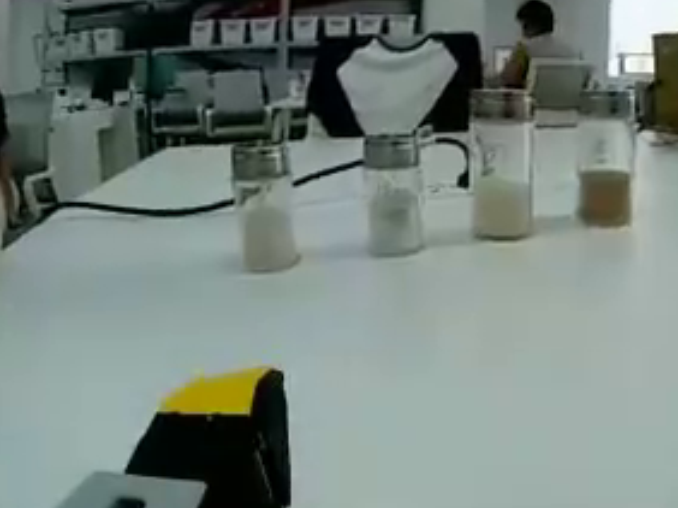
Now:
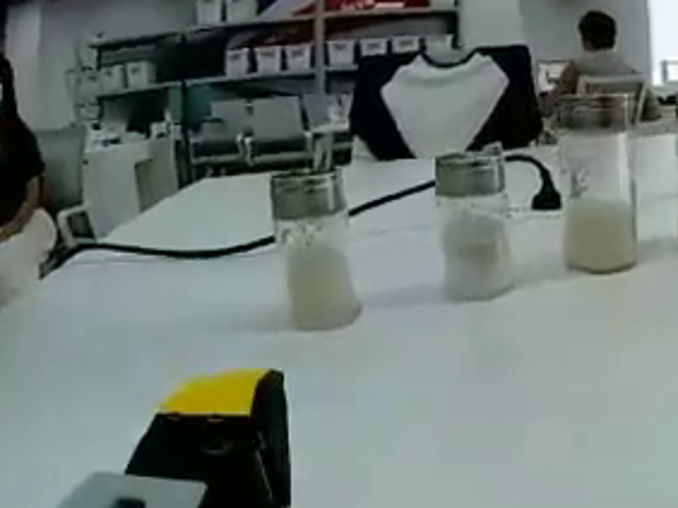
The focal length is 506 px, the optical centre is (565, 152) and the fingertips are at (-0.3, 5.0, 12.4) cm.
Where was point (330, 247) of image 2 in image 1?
[278, 209]
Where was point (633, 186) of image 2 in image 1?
[532, 169]
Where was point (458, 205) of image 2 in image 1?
[382, 177]
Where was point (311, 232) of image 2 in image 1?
[263, 196]
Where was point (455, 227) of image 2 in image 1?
[379, 195]
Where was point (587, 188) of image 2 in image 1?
[495, 169]
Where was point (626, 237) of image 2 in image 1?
[523, 212]
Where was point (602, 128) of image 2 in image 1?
[506, 119]
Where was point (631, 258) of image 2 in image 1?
[525, 230]
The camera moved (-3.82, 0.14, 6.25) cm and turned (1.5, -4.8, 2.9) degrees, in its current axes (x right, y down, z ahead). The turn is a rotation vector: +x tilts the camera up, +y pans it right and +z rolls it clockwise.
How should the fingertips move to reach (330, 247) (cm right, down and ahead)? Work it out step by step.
In image 1: (278, 209)
Lens distortion: too large to triangulate
Depth by eye ≈ 25.1 cm
Right of the camera ≈ -12.8 cm
Down from the camera ≈ 5.1 cm
From the fingertips = (right, down, depth) - fingertips = (-12.8, 5.1, 25.1) - (-0.3, 5.0, 12.4) = (-12.5, 0.1, 12.7) cm
Between the fingers? no
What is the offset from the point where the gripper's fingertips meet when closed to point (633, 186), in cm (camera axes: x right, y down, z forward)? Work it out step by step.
In image 1: (532, 169)
Lens distortion: small
Corrected for the turn = (532, 169) rotated by (-1.5, 4.8, -2.9) degrees = (576, 183)
Shift in x = 576 - 633 = -57 px
Pixels from centre = 576 - 565 = 11 px
Depth = (focal length * move right - pixels from centre * move ahead) / shift = (506 * (-3.82) - 11 * 6.25) / (-57) = (-1932.92 - 68.75) / (-57) = -2001.67 / (-57) = 35.1 cm
Right of the camera = (x - centre x) * depth / focal length = (633 - 565) * 35.1 / 506 = 4.7 cm
Down from the camera = (y - centre y) * depth / focal length = (186 - 152) * 35.1 / 506 = 2.4 cm
From the fingertips = (right, down, depth) - fingertips = (4.7, 2.4, 35.1) - (-0.3, 5.0, 12.4) = (5.0, -2.6, 22.7) cm
Between the fingers? no
